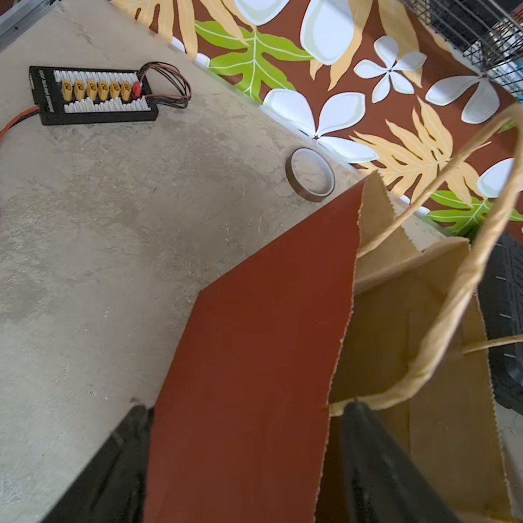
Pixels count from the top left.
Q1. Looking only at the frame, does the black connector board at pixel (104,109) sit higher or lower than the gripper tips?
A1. The black connector board at pixel (104,109) is higher in the frame.

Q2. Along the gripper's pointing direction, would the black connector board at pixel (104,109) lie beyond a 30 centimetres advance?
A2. Yes

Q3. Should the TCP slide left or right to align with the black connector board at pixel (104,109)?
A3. Relative to the gripper, the black connector board at pixel (104,109) is on the left.

